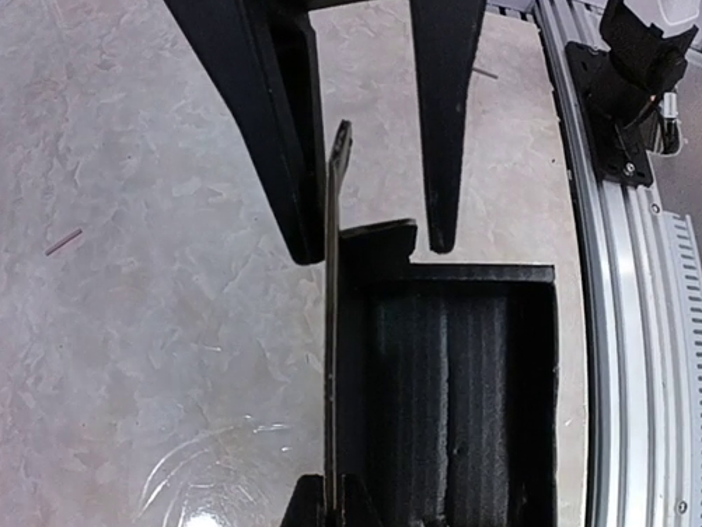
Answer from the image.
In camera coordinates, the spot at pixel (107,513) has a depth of 27 centimetres.
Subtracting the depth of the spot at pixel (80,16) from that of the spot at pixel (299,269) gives -10 centimetres.
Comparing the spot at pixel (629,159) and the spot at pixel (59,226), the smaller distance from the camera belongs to the spot at pixel (59,226).
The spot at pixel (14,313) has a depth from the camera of 32 centimetres.
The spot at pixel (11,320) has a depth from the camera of 32 centimetres.
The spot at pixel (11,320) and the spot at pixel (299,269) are 23 centimetres apart.
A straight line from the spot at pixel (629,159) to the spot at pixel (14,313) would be 57 centimetres long.
